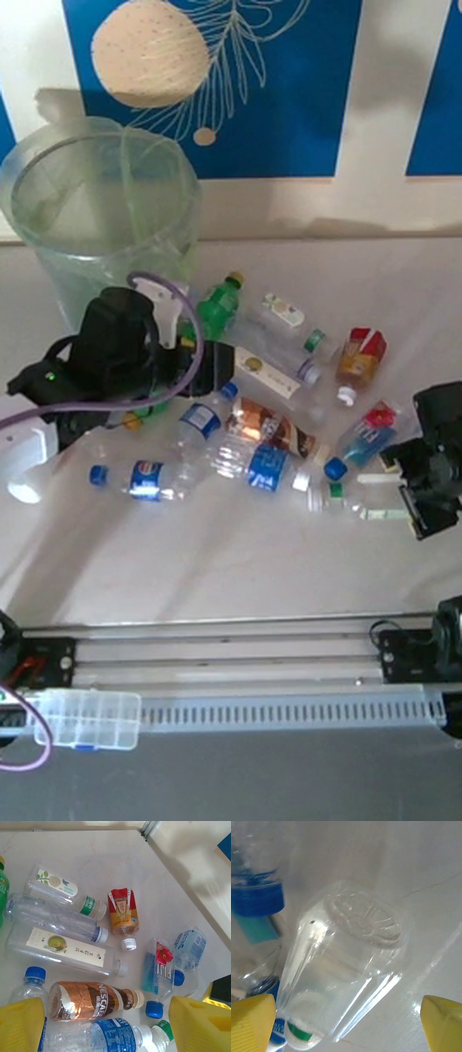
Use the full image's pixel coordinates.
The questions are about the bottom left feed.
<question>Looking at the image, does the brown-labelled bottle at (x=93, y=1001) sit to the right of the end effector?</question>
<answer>Nope</answer>
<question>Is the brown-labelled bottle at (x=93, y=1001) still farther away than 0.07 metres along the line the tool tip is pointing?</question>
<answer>Yep</answer>
